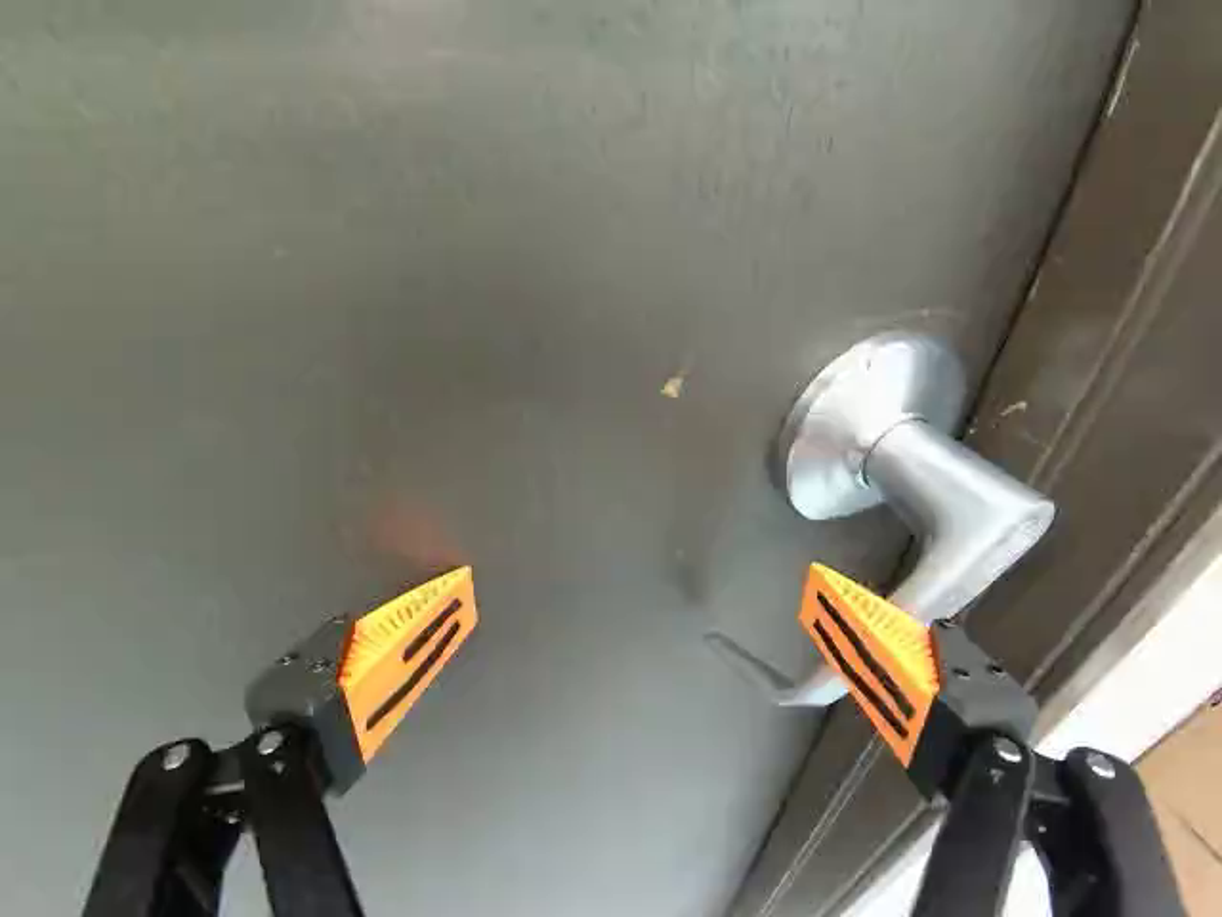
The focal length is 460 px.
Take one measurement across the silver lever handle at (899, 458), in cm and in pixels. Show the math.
Real size ≈ 8.8 cm
Endpoints: (821, 371), (1002, 573)
Size in the image = sqrt((1002 - 821)^2 + (573 - 371)^2) = 271 px
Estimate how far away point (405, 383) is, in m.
0.127
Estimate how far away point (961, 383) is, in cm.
18.4
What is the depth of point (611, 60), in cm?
10.3
